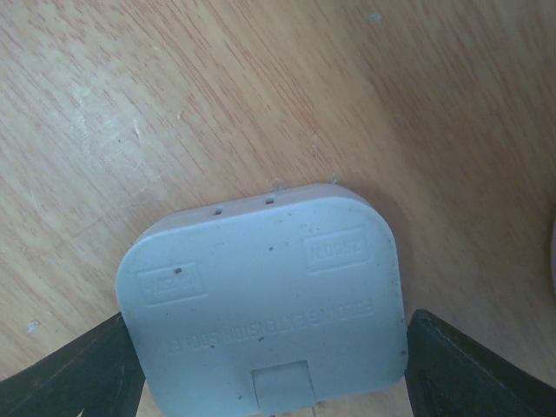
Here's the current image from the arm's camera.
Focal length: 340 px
**What depth does the camera see the spot at (170, 154) at?**
8.6 centimetres

**What depth does the camera see the spot at (434, 204) at?**
9.1 centimetres

**What depth does the camera see the spot at (23, 106) at?**
8.2 centimetres

**What depth does the camera see the spot at (115, 243) at?**
9.1 centimetres

**What depth does the camera see the spot at (427, 345) at?**
8.0 centimetres

**What depth does the camera see the spot at (329, 361) at?**
8.0 centimetres

**Check whether the distance from the camera to the spot at (87, 400) is below 10 centimetres.**
Yes

